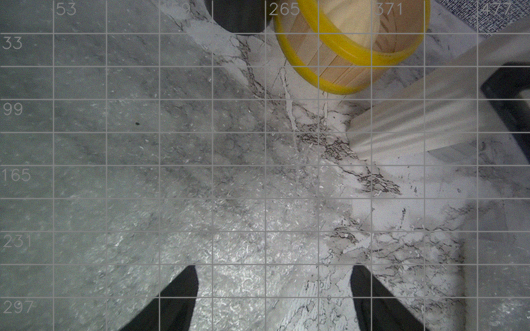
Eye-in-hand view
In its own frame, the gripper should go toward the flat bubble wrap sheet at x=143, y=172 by 11.3 cm to the left and 0.9 cm up.
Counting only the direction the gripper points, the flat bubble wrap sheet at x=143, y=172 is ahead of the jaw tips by 8.5 cm.
